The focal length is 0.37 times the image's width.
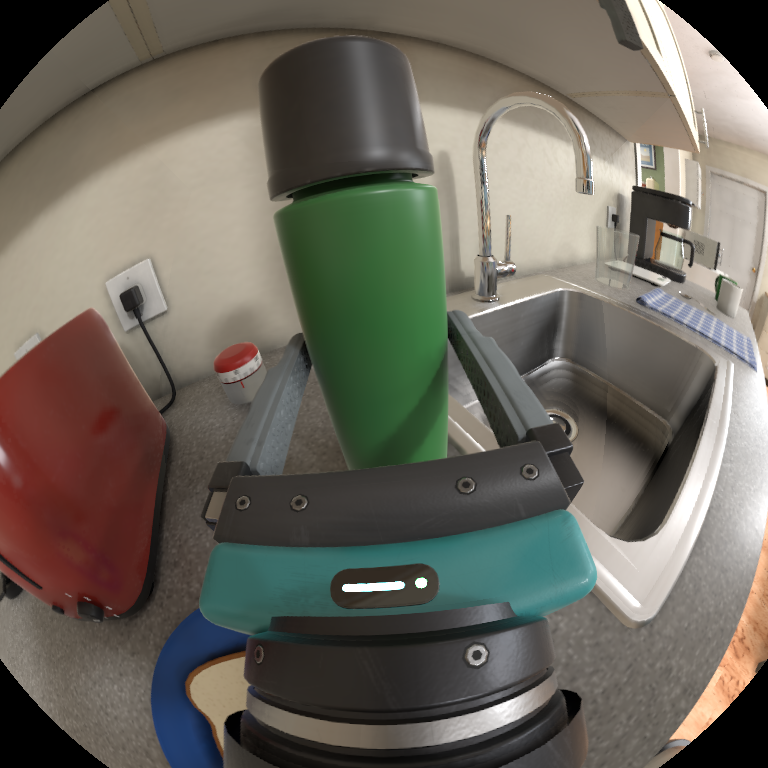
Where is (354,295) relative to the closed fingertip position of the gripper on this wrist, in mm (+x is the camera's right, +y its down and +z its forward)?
(-8, -3, -63)

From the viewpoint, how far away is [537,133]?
16.48 inches

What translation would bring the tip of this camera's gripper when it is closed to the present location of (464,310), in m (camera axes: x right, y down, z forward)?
(0.139, -0.094, 0.290)

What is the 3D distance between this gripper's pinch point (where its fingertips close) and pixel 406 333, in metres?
0.05

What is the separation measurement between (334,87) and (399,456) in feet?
0.57

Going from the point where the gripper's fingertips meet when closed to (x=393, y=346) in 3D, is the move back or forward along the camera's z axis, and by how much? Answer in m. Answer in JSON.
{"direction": "back", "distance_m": 0.049}

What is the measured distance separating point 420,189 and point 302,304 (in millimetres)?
67

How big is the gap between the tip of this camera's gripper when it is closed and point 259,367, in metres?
0.22

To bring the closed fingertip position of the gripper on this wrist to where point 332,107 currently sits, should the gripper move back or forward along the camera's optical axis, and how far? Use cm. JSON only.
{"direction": "back", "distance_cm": 10.4}

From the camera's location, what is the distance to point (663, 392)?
0.37 m

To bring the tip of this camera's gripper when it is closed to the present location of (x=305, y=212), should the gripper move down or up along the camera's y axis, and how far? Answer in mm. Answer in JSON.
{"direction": "up", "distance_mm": 31}

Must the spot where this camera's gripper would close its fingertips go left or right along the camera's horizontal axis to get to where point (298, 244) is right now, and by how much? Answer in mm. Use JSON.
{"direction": "left", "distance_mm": 29}

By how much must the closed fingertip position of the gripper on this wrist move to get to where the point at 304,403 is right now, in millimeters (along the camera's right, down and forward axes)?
(-86, 52, 145)

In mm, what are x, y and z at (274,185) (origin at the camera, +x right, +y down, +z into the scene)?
(-42, -76, 85)

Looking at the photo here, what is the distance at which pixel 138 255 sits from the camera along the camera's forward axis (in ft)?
0.87

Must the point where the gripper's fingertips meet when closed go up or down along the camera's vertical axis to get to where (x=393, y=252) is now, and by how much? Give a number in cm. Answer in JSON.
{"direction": "up", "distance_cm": 1.7}

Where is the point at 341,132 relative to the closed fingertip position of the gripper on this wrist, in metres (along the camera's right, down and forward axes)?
(-0.011, -0.054, -0.098)

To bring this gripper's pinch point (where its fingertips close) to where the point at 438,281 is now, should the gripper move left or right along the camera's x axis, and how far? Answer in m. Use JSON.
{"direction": "right", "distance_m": 0.027}

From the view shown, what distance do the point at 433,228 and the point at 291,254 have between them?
2.27 inches

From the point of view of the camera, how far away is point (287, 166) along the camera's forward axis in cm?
7.7
